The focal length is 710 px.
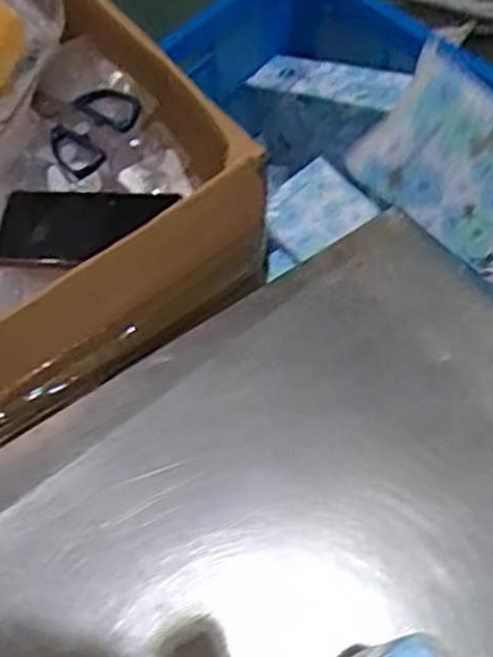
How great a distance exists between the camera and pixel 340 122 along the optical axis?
123.1cm

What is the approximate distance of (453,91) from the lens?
83.5cm

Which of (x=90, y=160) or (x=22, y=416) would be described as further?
(x=90, y=160)

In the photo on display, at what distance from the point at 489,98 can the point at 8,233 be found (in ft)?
1.80

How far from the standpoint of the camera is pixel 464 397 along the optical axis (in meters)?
0.54

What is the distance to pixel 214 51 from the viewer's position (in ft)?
4.03

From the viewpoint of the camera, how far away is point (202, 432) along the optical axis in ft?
1.69

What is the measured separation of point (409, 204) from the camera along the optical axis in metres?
0.90

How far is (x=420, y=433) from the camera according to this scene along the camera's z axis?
1.703 ft

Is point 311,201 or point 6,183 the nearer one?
point 6,183

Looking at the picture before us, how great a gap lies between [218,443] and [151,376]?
76 millimetres

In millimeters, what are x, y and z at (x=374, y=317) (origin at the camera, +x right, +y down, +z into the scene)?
(99, -7, 563)

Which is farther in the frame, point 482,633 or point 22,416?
point 22,416

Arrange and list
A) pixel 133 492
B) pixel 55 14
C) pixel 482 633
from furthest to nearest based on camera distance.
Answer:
pixel 55 14 > pixel 133 492 > pixel 482 633

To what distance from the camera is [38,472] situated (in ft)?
1.63

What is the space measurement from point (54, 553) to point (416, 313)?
1.065 ft

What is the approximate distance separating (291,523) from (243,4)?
0.94 m

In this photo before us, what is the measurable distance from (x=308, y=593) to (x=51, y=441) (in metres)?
0.21

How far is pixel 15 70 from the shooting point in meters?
0.65

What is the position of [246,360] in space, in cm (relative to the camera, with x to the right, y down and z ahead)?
(0.0, 2.6, 54.5)

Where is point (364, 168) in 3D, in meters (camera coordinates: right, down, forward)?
(0.142, -0.190, 0.893)

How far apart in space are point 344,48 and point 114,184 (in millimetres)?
893

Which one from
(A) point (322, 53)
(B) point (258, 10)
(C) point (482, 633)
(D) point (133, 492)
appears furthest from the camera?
(A) point (322, 53)
